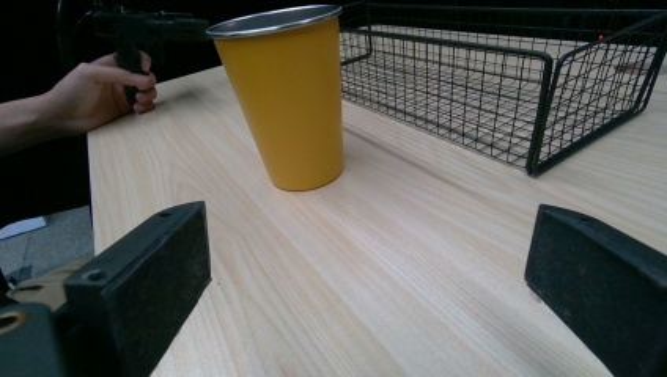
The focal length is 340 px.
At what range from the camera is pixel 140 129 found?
0.41m

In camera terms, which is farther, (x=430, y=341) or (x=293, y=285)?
(x=293, y=285)

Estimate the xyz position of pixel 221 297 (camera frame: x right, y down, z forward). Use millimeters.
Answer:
(-59, 58, 179)

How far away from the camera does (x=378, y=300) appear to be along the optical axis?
0.16 m

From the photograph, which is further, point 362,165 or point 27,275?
point 27,275

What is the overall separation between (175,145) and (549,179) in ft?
1.11

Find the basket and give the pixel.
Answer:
(441, 87)

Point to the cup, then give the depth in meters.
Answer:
(287, 95), 0.202 meters

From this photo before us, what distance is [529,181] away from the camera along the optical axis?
22.3 cm

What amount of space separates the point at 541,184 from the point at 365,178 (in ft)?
0.38

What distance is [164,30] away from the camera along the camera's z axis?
0.40m

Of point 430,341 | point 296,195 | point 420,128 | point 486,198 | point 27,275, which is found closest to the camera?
point 430,341

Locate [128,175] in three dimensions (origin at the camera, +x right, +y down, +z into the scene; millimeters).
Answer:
(-190, -12, 316)

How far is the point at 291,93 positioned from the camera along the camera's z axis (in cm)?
20.2

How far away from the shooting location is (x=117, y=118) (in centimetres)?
46.1

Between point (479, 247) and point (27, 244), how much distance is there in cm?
183.1

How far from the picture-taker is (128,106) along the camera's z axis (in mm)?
462

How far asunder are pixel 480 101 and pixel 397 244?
215 millimetres

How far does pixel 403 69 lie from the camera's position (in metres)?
0.46
